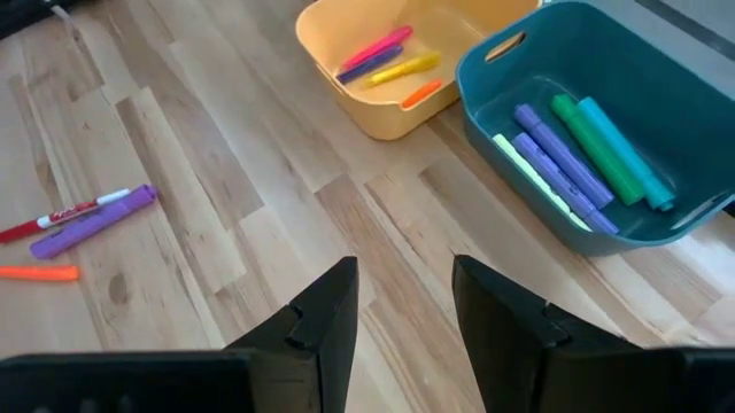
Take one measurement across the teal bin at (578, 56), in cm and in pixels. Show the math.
Actual size ≈ 20.5 cm
Opposite edges: (512, 26), (697, 225)
Size in the image = √((697 − 512)² + (225 − 26)²) = 272 px
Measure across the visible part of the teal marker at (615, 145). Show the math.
Actual size ≈ 11.9 cm
Opposite edges: (579, 102), (669, 209)
Size in the image = √((669 − 579)² + (209 − 102)²) = 140 px
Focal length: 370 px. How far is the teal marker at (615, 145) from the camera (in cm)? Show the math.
Depth = focal length × actual size ÷ size in the image = 370 × 11.9 ÷ 140 = 31.4 cm
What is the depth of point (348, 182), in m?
0.362
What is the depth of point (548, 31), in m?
0.337
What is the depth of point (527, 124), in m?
0.349
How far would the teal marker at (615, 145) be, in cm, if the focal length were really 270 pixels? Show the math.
Depth = focal length × actual size ÷ size in the image = 270 × 11.9 ÷ 140 = 22.9 cm
